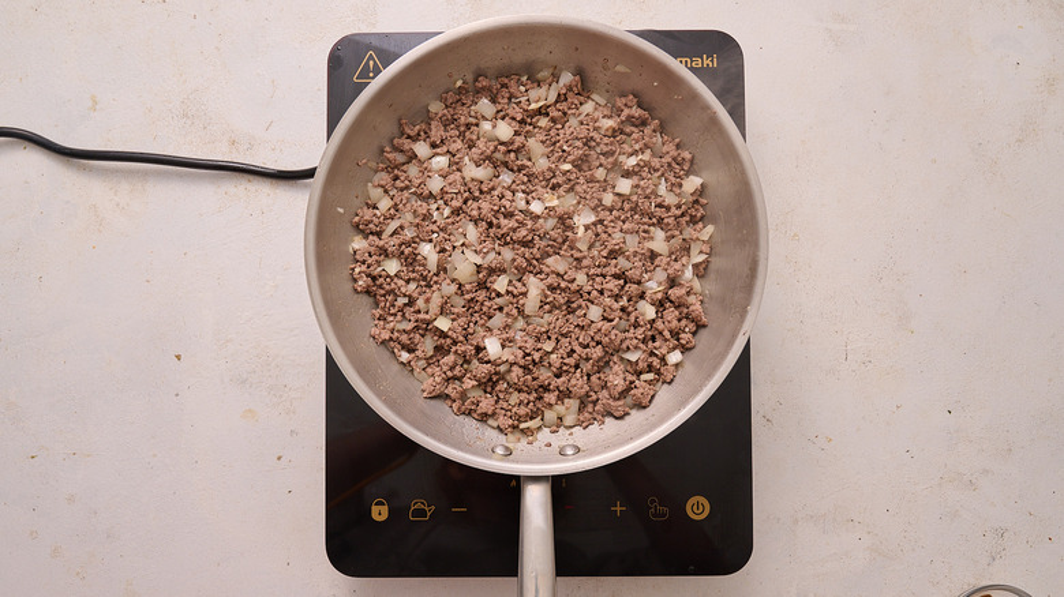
Would the pan rim go between two walls 700 mm apart? (yes/no)
yes
I'd like to know the width of the black glass cooktop surface at 591,504.
295 mm
Any idea how far the pan rim at 484,457 is from the black glass cooktop surface at 591,504?
113 mm
